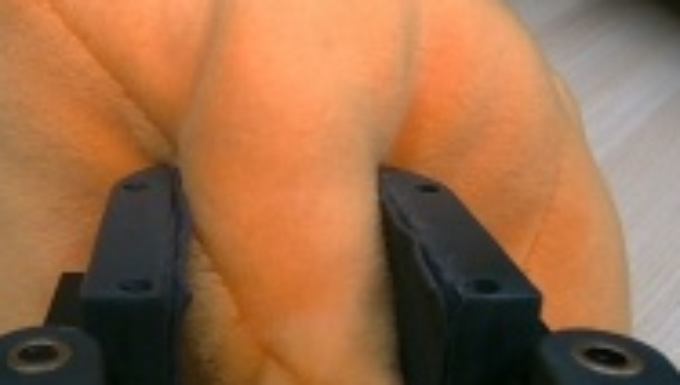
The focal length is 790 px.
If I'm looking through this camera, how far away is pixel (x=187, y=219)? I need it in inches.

roughly 3.9 in

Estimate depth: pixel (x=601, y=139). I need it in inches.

roughly 11.5 in

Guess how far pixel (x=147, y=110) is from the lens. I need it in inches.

roughly 4.5 in

